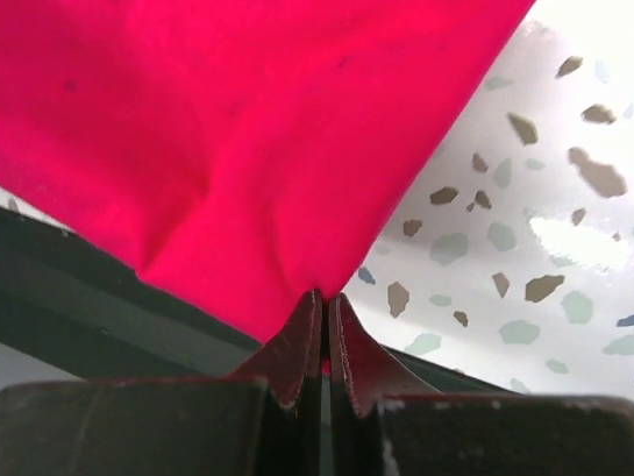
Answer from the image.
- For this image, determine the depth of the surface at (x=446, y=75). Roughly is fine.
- approx. 19 centimetres
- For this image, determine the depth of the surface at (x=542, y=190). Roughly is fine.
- approx. 21 centimetres
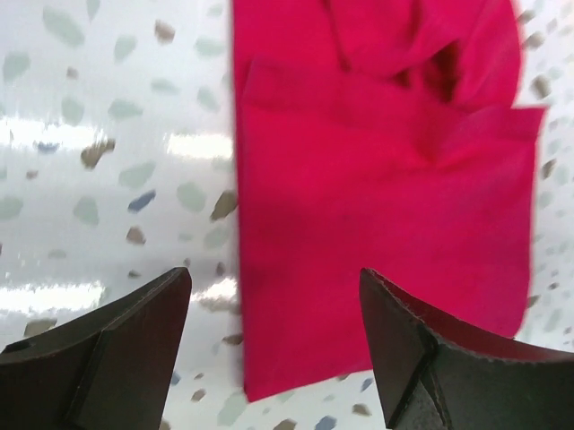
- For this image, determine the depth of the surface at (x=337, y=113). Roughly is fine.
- approx. 22 centimetres
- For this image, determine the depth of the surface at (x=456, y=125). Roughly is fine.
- approx. 25 centimetres
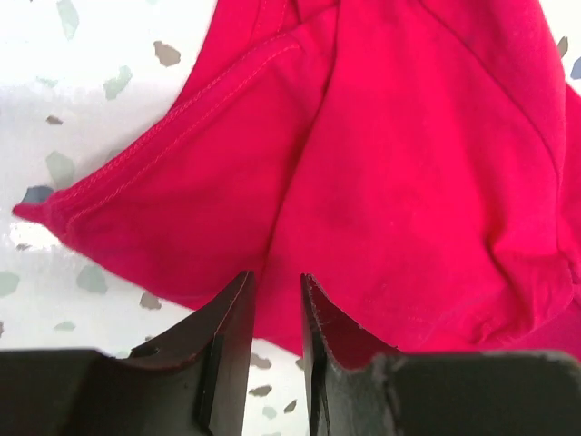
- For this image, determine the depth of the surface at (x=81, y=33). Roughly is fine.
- approx. 13 centimetres
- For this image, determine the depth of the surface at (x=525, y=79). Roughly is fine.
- approx. 17 centimetres
